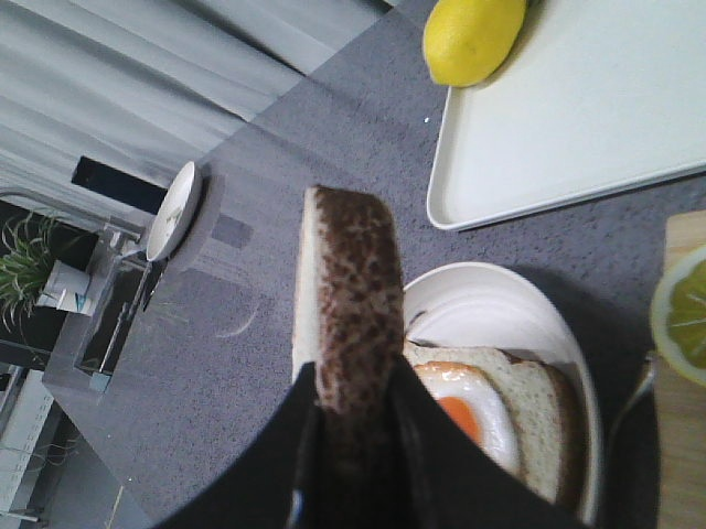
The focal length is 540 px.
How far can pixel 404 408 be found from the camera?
3.54 inches

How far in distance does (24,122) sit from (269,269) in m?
0.982

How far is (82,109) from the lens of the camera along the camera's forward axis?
3.692 feet

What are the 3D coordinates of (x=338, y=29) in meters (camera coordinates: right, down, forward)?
(-0.014, -0.280, 0.687)

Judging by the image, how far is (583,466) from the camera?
22.7 cm

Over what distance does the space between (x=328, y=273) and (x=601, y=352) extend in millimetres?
202

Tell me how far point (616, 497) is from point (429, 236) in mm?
215

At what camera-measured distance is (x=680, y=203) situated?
25.3cm

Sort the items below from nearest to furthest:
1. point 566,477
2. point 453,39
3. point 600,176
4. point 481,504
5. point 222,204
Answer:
point 481,504
point 566,477
point 600,176
point 453,39
point 222,204

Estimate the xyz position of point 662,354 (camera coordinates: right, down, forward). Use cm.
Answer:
(12.2, 4.0, 21.3)

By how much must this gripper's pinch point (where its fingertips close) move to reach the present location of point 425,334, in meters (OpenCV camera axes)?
(0.046, 0.021, 0.232)

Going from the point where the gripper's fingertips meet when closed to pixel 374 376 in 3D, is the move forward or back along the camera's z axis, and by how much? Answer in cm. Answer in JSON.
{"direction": "back", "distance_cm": 2.5}

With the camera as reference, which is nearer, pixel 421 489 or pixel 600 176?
pixel 421 489

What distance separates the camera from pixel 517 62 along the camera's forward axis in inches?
15.47

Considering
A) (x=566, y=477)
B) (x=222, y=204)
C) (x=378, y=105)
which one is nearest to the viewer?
(x=566, y=477)

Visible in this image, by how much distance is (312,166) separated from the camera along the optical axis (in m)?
0.637

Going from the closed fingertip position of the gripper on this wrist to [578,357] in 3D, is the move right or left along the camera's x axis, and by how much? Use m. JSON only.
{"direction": "right", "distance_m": 0.093}

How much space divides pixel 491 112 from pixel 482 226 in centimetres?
9.3

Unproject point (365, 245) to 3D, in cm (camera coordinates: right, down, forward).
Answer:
(0.3, -0.1, 10.2)

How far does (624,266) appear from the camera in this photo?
0.859 ft

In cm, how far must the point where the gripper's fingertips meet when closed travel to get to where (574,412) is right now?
15.4

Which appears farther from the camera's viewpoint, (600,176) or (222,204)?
(222,204)

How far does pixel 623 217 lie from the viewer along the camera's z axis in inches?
10.79

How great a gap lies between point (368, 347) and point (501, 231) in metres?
0.265

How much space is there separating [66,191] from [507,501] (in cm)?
184.0

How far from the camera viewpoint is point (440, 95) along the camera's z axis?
1.528 feet

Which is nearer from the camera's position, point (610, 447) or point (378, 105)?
point (610, 447)
